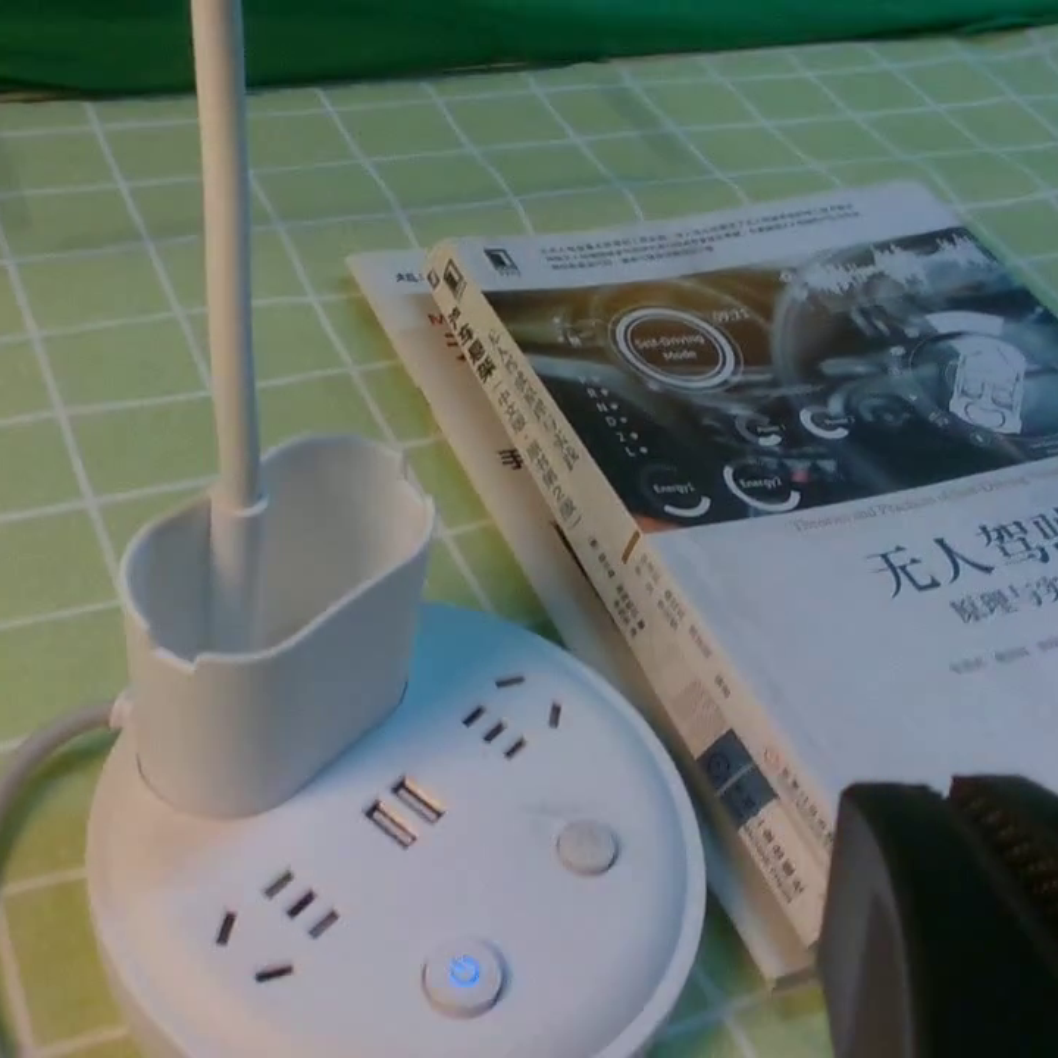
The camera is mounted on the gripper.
Query: Could you estimate how far the small round button near 462,974 is from the camera? (Unit: centimetres) Roughly is fine. Answer in JSON.
Result: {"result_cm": 27}
